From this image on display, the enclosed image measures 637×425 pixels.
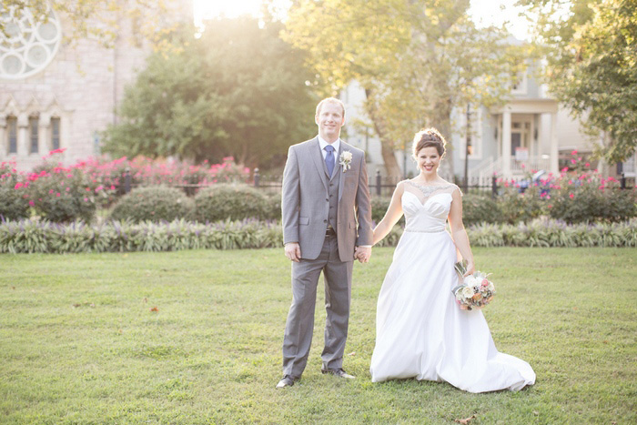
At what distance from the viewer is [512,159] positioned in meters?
29.5

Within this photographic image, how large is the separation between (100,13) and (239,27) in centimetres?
783

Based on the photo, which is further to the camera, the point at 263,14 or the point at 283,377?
the point at 263,14

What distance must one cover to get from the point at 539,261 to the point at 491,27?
7.19 m

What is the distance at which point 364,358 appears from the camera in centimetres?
551

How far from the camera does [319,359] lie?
547cm

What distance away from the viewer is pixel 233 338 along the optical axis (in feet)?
20.0

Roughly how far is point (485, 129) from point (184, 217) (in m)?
21.0

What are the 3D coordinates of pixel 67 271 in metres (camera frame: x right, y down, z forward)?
(-3.89, 0.92, 9.38)

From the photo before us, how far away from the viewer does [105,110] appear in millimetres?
33125

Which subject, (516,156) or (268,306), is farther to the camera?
(516,156)

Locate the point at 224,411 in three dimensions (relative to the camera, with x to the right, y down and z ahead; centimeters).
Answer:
(-67, 141, 427)

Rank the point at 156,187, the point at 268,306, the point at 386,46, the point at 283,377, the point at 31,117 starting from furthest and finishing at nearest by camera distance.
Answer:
1. the point at 31,117
2. the point at 386,46
3. the point at 156,187
4. the point at 268,306
5. the point at 283,377

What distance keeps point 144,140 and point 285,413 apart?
24.7 m

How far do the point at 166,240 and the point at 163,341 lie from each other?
6.08m

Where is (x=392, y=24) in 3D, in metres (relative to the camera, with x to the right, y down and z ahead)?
(1.92, -4.87, 15.61)

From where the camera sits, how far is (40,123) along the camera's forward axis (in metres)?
32.8

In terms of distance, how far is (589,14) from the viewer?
1269 cm

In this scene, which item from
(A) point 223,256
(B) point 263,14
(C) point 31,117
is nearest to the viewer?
(A) point 223,256

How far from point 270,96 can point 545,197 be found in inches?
633

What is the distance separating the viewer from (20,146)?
107ft

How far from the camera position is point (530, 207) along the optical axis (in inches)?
552

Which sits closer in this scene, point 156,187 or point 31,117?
point 156,187
